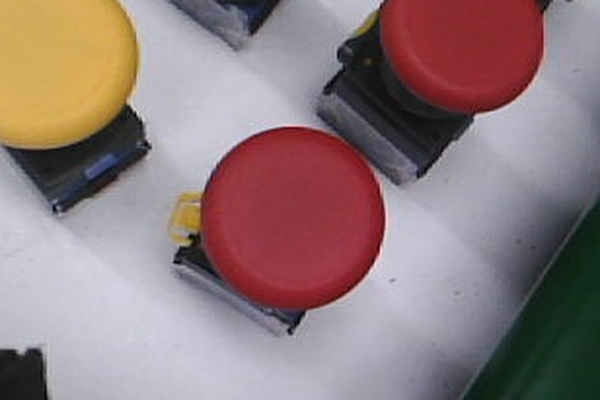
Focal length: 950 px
If the image were displayed upside down on a monitor, which of the yellow button at 37,49 or the red button at 293,211 would a viewer see further up the screen?
[A] the yellow button [B] the red button
[B] the red button

From the camera's view, which side of the red button at 293,211 should I push, left or right, to slide it away from the yellow button at 37,49?
[A] left [B] right
[A] left

From the viewpoint of someone looking back toward the camera, is the yellow button at 37,49 on their right or left?
[A] right [B] left
[A] right

